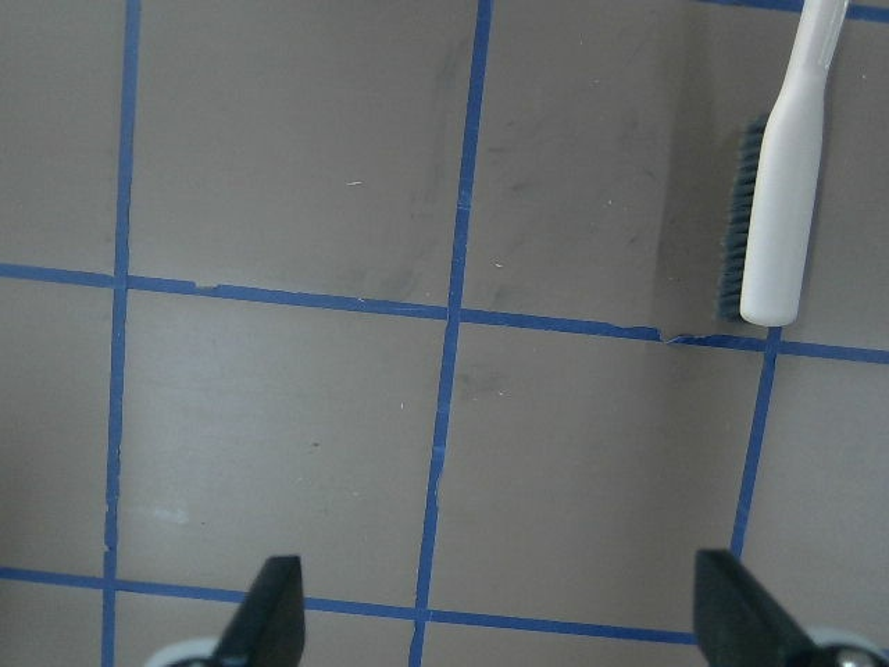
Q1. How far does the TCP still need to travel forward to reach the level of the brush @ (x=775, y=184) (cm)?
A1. 26

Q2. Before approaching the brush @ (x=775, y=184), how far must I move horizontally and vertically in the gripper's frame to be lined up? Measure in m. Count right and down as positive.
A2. [0.19, -0.13]

